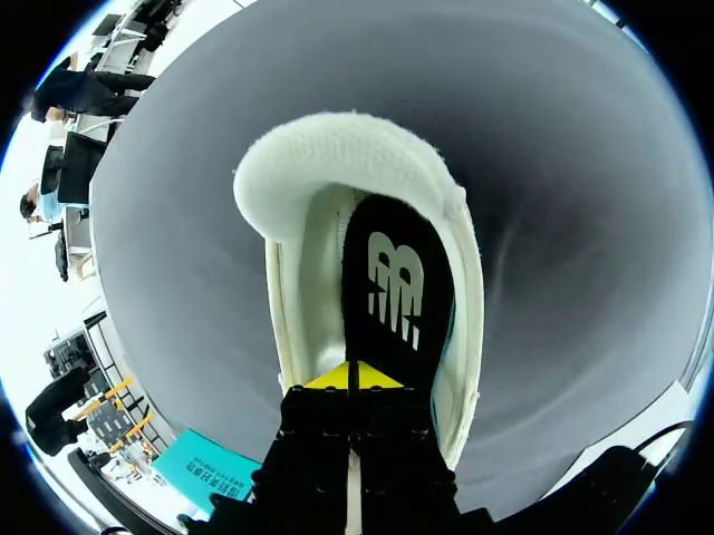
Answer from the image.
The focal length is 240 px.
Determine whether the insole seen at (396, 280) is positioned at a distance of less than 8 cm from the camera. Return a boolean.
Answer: false
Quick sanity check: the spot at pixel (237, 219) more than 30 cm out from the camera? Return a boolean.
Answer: false
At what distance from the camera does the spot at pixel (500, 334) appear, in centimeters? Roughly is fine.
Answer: 15 cm
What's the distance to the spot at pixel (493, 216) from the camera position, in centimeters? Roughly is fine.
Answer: 13 cm
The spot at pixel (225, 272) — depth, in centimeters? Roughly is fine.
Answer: 19 cm
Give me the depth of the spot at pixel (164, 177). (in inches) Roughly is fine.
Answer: 7 in
